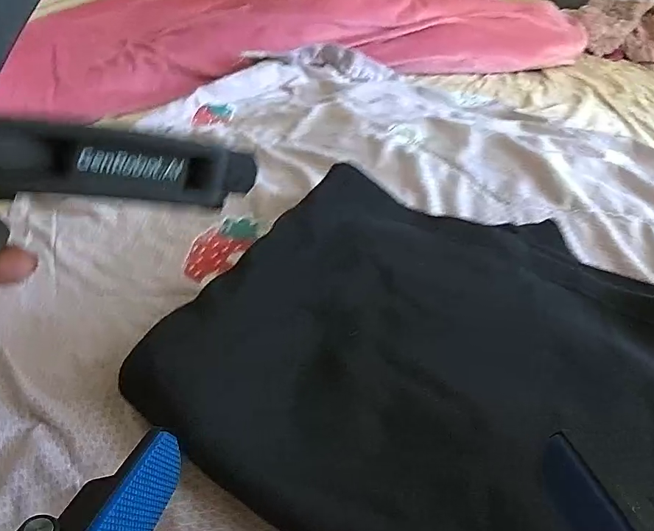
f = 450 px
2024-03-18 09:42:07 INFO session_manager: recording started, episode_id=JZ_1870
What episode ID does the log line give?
The episode ID in the log line is JZ_1870.

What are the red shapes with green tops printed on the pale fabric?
They are strawberries.

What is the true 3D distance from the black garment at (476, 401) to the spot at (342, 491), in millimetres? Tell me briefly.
About 70 millimetres.

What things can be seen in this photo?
Folded dark cloth, strawberry-print sheet, pink fabric, gripper parts, a fingertip

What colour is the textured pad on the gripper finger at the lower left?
Bright blue

